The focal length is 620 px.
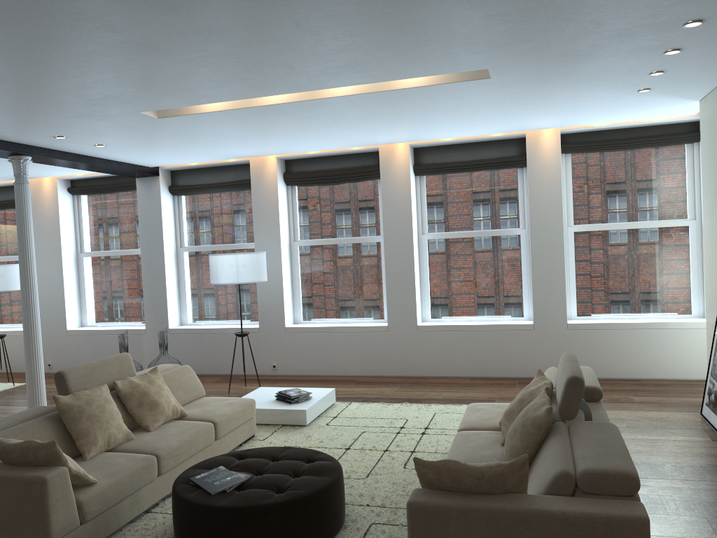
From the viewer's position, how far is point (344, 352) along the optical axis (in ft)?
27.3

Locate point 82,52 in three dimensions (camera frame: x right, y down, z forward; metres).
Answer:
(-1.68, -1.32, 3.80)

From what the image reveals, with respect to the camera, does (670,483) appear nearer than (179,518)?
No

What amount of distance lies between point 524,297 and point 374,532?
486 centimetres

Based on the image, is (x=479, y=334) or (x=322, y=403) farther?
(x=479, y=334)

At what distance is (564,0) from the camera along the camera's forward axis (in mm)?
3341

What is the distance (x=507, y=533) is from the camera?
2.64 m

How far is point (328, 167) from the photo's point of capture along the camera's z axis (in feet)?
28.1

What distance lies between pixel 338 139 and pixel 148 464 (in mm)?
4389

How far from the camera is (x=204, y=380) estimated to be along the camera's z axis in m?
8.56

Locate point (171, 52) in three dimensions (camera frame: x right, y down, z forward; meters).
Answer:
(-1.17, -1.35, 3.88)

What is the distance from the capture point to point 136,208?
9.52 m

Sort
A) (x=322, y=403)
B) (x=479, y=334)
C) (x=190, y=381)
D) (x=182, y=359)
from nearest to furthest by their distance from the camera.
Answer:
(x=190, y=381) < (x=322, y=403) < (x=479, y=334) < (x=182, y=359)

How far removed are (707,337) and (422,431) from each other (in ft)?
10.0

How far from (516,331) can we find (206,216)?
15.5 ft

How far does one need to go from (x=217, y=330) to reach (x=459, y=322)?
11.2 feet

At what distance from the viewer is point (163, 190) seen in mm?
9050

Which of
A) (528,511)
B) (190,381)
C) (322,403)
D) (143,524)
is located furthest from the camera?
(322,403)

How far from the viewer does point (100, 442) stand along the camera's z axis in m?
4.28

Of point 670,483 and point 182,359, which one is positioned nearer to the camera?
point 670,483

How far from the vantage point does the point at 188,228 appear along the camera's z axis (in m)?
9.30

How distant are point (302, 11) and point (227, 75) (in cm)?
128

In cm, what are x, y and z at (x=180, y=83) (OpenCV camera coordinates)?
(-131, -137, 457)
